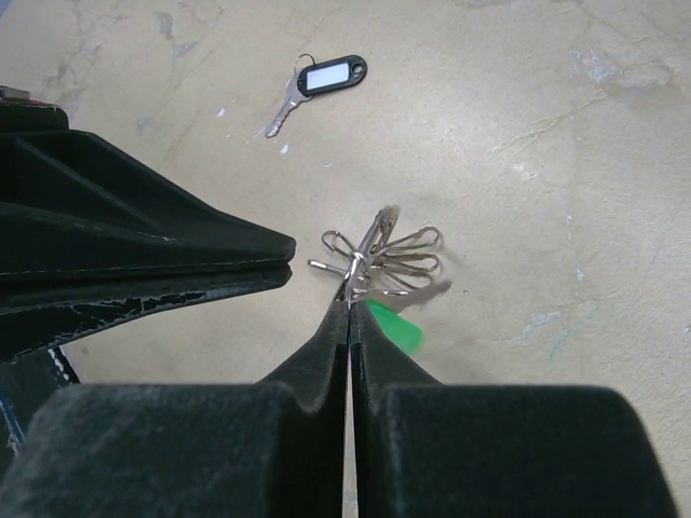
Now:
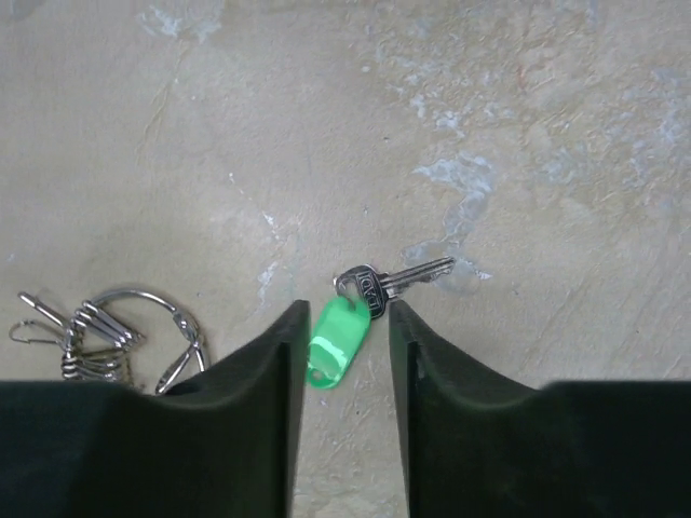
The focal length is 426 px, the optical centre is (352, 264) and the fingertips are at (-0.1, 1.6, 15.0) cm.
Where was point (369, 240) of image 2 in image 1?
[672, 355]
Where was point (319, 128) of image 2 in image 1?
[688, 231]
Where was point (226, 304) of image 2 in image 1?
[485, 316]
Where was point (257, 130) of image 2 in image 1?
[623, 197]
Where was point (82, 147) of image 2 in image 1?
[449, 120]
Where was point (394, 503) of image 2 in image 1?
out of view
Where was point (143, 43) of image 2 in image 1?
[562, 74]
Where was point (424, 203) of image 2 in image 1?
out of view
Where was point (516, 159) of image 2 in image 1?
out of view
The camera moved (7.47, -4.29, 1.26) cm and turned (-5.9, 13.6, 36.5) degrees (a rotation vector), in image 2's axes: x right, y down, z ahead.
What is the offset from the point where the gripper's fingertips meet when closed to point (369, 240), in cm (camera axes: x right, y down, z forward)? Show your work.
Same point in image 1: (672, 355)
Lens distortion: small
Without the rotation = (672, 355) rotated by (5.9, -13.6, -36.5) degrees = (522, 152)
Parallax in x = 522 - 369 = 153 px
Pixels from centre = 522 - 352 = 170 px
Depth = (focal length * move right - pixels from centre * move ahead) / parallax = (426 * 7.47 - 170 * 1.26) / 153 = (3182.22 - 214.2) / 153 = 2968.02 / 153 = 19.4 cm
Right of the camera = (x - centre x) * depth / focal length = (369 - 352) * 19.4 / 426 = 0.8 cm
Down from the camera = (y - centre y) * depth / focal length = (240 - 264) * 19.4 / 426 = -1.1 cm
From the fingertips = (right, down, depth) - fingertips = (0.8, -1.1, 19.4) - (-0.1, 1.6, 15.0) = (0.9, -2.7, 4.4) cm
Would the fingertips close on that exact spot? no
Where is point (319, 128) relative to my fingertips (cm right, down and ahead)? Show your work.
Same point in image 1: (688, 231)
Lens distortion: small
Without the rotation = (688, 231) rotated by (5.9, -13.6, -36.5) degrees = (475, 49)
Parallax in x = 475 - 319 = 156 px
Pixels from centre = 475 - 352 = 123 px
Depth = (focal length * move right - pixels from centre * move ahead) / parallax = (426 * 7.47 - 123 * 1.26) / 156 = (3182.22 - 154.98) / 156 = 3027.24 / 156 = 19.4 cm
Right of the camera = (x - centre x) * depth / focal length = (319 - 352) * 19.4 / 426 = -1.5 cm
Down from the camera = (y - centre y) * depth / focal length = (128 - 264) * 19.4 / 426 = -6.2 cm
From the fingertips = (right, down, depth) - fingertips = (-1.5, -6.2, 19.4) - (-0.1, 1.6, 15.0) = (-1.4, -7.8, 4.4) cm
Would the fingertips close on that exact spot? no
